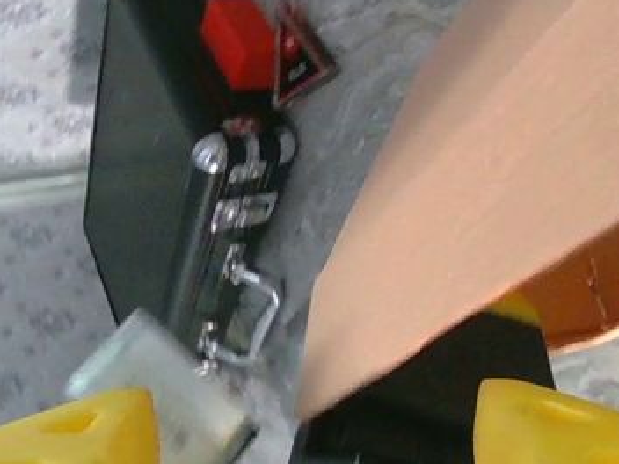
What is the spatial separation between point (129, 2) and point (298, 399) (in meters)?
0.36

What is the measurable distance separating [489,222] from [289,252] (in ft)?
1.14

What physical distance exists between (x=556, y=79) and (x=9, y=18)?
26.02 inches

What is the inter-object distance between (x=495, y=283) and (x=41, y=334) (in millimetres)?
734

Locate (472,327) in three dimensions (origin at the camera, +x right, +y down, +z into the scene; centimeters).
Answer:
(4.4, 2.5, 18.8)

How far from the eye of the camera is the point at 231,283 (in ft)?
1.62

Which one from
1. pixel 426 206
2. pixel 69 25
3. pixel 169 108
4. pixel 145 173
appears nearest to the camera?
pixel 426 206

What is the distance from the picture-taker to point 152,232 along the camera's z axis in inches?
19.05

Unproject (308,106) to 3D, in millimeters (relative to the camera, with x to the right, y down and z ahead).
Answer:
(-1, -74, 400)

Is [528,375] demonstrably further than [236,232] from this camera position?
No

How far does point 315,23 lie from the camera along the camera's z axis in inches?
14.90

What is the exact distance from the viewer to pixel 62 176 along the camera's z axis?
85.6cm

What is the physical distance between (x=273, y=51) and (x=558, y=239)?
0.34m

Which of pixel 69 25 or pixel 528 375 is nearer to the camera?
pixel 528 375

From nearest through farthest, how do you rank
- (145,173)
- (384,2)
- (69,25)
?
(384,2) < (145,173) < (69,25)

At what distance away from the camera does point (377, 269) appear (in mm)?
156

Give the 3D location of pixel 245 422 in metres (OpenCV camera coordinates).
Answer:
(-0.015, 0.045, 0.168)

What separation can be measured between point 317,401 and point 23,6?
1.971 ft

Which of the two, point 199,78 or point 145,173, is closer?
point 199,78

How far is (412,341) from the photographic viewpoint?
127mm

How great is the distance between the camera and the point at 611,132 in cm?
8.6

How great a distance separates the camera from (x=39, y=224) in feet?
2.72

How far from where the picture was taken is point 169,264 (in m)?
0.46
